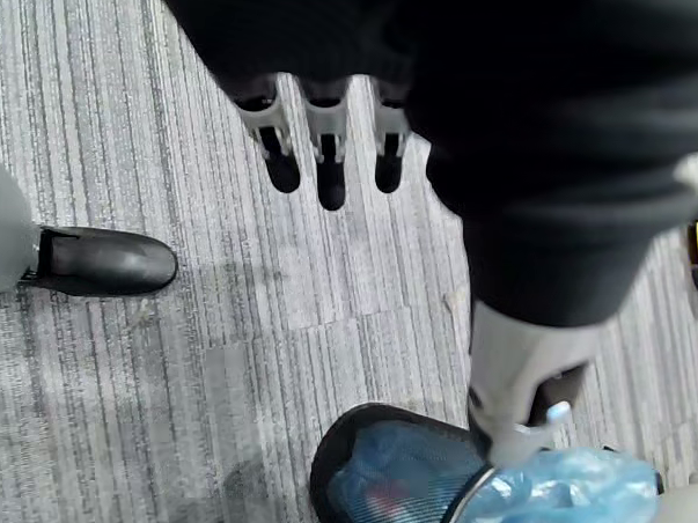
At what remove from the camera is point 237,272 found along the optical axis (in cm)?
42.4

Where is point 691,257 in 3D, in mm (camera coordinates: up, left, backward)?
(12, -1031, -1013)

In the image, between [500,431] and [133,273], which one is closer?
[500,431]

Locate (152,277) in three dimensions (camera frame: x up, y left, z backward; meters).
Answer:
(-0.016, 0.198, -0.365)

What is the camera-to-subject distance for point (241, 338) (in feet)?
1.368

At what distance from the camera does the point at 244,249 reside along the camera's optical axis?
1.411 ft

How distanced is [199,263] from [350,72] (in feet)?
1.269

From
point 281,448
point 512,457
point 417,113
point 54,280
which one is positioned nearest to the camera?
point 417,113

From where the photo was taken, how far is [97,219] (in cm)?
36.7

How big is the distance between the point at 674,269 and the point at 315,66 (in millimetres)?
1271

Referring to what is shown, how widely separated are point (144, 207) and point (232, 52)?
381 mm

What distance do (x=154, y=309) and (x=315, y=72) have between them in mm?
387

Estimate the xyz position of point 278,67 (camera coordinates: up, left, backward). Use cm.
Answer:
(3.6, 1.3, -6.6)

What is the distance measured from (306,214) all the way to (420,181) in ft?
0.653

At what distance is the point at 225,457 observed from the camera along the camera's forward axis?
0.393 metres

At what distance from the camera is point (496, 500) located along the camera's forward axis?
0.802ft

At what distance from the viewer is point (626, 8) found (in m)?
0.034

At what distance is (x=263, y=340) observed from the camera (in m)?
0.426

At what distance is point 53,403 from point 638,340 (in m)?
1.055

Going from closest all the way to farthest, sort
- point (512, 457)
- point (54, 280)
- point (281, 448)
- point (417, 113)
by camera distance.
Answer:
1. point (417, 113)
2. point (512, 457)
3. point (54, 280)
4. point (281, 448)

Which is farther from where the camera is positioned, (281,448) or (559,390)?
(281,448)

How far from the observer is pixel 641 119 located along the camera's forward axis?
3.9cm

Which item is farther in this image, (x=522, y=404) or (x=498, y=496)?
(x=498, y=496)
